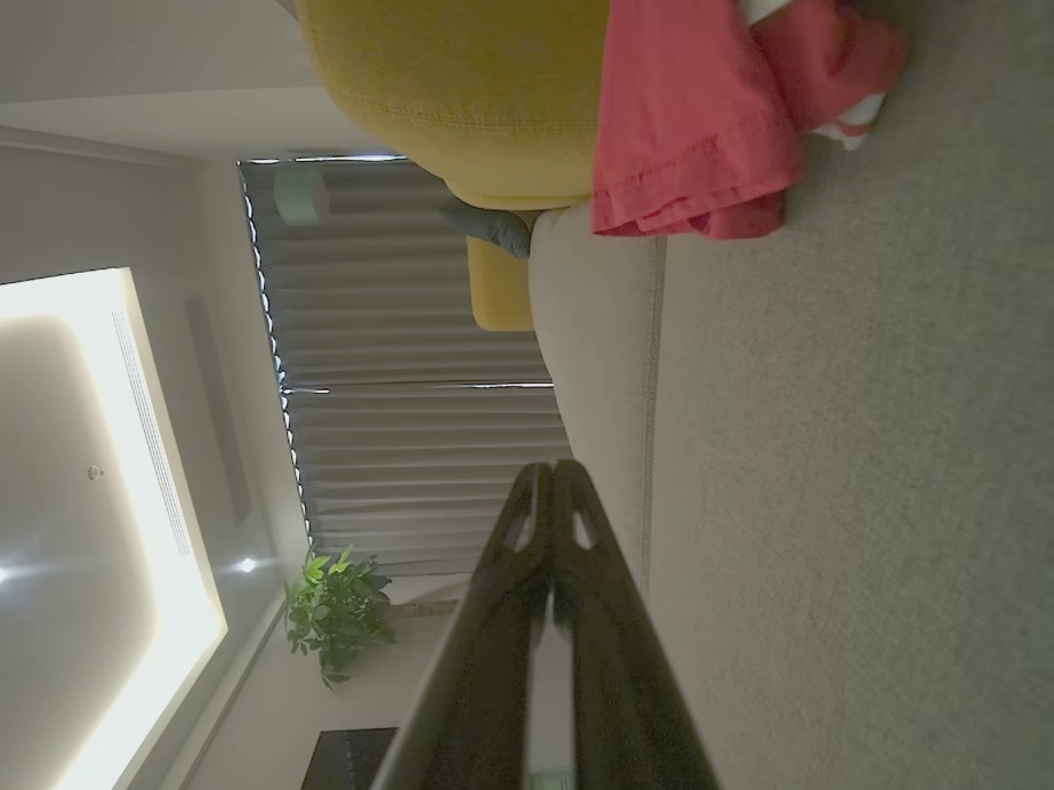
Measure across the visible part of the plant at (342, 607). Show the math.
True size ~ 69.6 cm
Endpoints: (292, 649), (381, 576)
Size in the image = sqrt((381 - 292)**2 + (649 - 576)**2) = 115 px
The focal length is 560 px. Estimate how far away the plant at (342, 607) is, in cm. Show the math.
Depth = focal length * true size / size in the image = 560 * 69.6 / 115 = 338.9 cm
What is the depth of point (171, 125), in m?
2.167
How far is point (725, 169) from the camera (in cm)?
17.4
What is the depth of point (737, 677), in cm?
27.2
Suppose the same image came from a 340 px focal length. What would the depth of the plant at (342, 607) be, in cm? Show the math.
Depth = focal length * true size / size in the image = 340 * 69.6 / 115 = 205.8 cm
